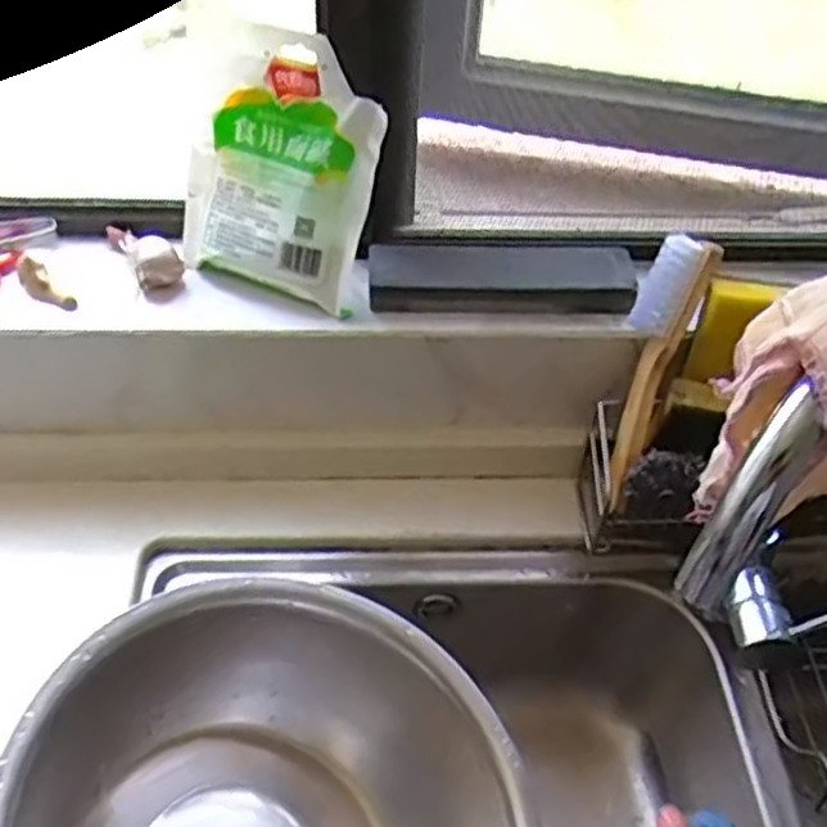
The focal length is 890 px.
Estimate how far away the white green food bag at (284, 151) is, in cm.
60.5
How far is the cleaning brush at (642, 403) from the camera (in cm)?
61.7
